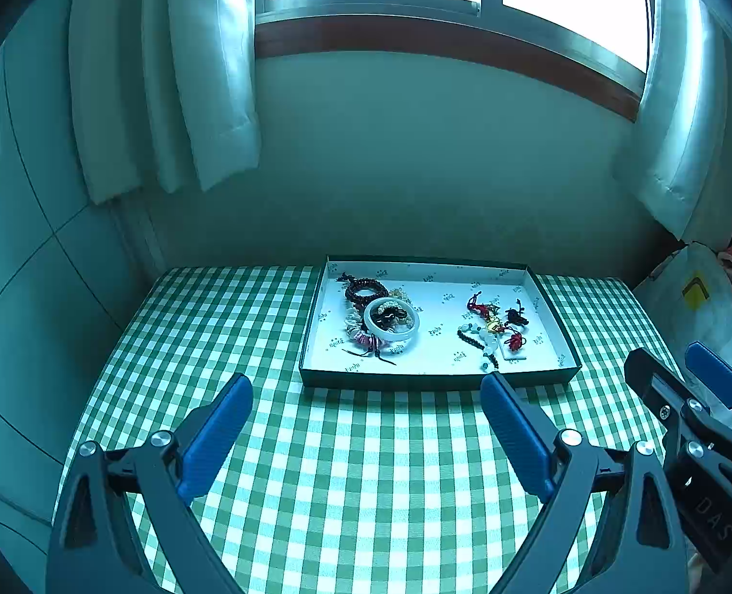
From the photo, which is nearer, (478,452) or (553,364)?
(478,452)

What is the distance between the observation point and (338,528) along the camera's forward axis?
198 millimetres

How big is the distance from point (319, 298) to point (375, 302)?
7.5 centimetres

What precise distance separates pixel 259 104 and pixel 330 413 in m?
0.51

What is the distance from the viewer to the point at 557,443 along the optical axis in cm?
6.4

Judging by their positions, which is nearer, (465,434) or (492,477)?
(492,477)

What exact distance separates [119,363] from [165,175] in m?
0.29

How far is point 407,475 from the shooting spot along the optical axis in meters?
0.24

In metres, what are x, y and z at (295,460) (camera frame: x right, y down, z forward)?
(-0.067, 0.155, 0.248)

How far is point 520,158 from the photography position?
0.48 metres

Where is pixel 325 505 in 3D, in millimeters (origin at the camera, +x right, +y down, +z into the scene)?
(-35, 183, 215)

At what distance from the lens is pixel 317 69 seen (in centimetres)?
39.2

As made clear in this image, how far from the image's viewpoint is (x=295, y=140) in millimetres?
485

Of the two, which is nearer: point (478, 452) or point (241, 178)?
point (478, 452)

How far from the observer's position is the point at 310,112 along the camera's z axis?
17.63 inches

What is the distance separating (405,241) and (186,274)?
44.3cm

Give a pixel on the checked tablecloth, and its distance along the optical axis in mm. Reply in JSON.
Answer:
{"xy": [368, 467], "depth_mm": 245}

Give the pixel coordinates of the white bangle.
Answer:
[393, 320]

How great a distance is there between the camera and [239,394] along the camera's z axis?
0.314 feet
